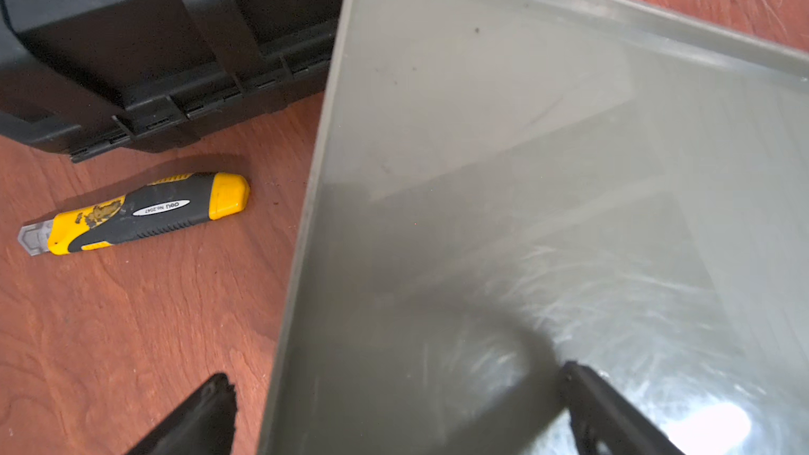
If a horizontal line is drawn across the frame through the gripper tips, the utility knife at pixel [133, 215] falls above it.
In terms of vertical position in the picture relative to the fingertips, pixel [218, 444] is further down.
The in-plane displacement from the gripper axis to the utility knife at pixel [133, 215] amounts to 19.4 cm to the left and 5.0 cm down.
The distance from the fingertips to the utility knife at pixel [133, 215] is 25.4 cm.
